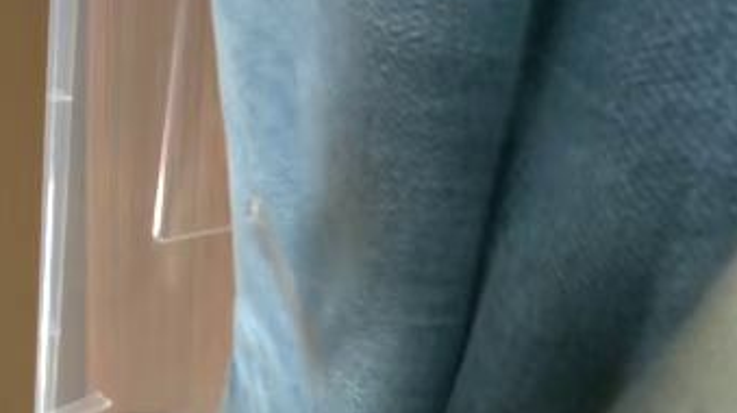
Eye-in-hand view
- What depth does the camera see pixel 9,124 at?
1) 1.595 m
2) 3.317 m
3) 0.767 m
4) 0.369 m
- 4
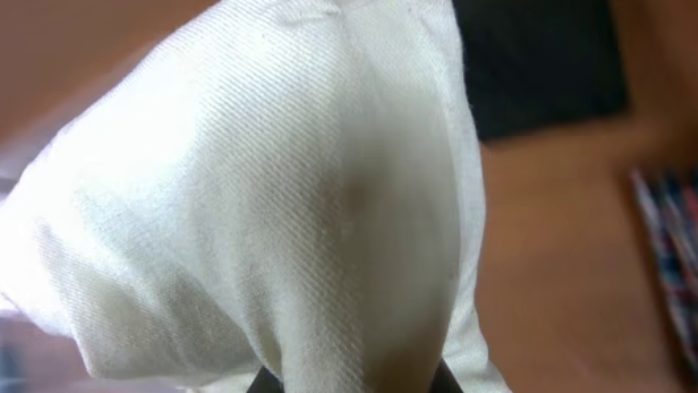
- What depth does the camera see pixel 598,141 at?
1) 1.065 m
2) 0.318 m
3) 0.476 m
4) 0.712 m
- 2
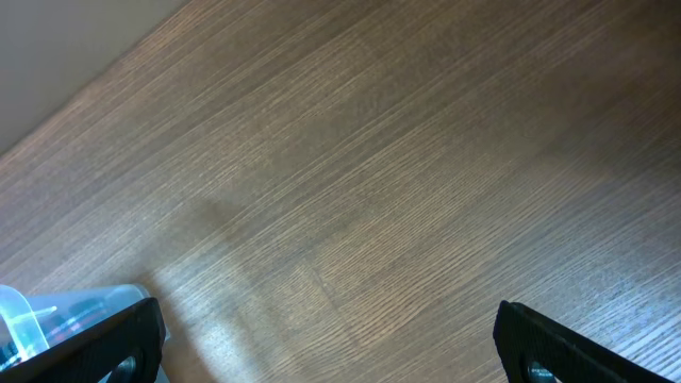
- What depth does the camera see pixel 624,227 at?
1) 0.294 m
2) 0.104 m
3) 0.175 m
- 1
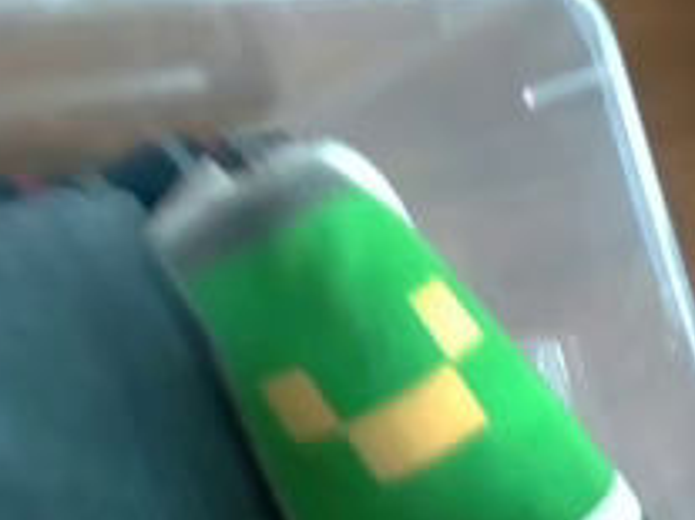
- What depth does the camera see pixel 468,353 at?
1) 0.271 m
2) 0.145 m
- 2
